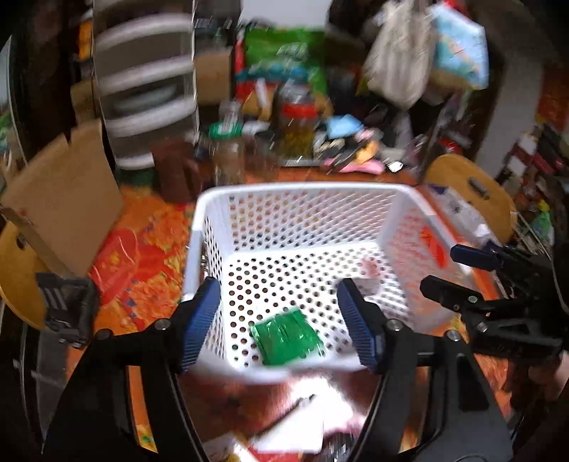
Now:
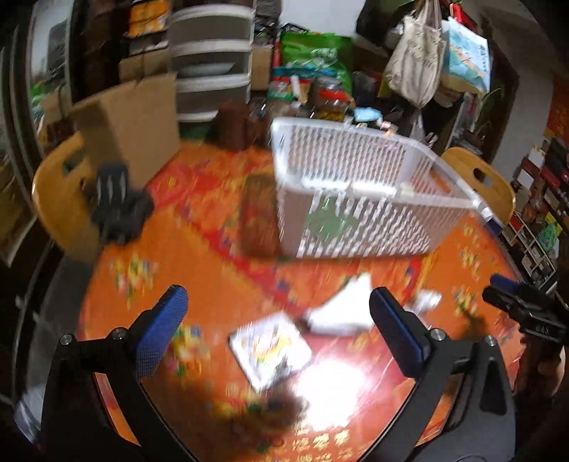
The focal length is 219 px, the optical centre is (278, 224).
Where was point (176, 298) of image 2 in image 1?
on the gripper
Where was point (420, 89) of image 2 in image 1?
[406, 88]
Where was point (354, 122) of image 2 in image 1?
[327, 139]
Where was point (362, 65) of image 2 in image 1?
[339, 57]
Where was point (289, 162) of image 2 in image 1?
[234, 235]
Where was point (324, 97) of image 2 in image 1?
[289, 114]
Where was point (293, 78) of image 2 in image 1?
[259, 83]
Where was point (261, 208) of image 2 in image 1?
hidden
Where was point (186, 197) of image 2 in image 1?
[130, 283]
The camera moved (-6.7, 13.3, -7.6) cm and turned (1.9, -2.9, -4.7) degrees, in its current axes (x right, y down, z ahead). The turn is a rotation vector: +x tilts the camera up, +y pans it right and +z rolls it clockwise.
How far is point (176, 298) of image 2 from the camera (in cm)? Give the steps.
In image 1: it moves with the camera, so can't triangulate
Depth ~ 9.2 cm
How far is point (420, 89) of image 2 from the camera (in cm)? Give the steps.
In image 1: (406, 88)
Lens distortion: too large to triangulate
Depth ~ 63.6 cm
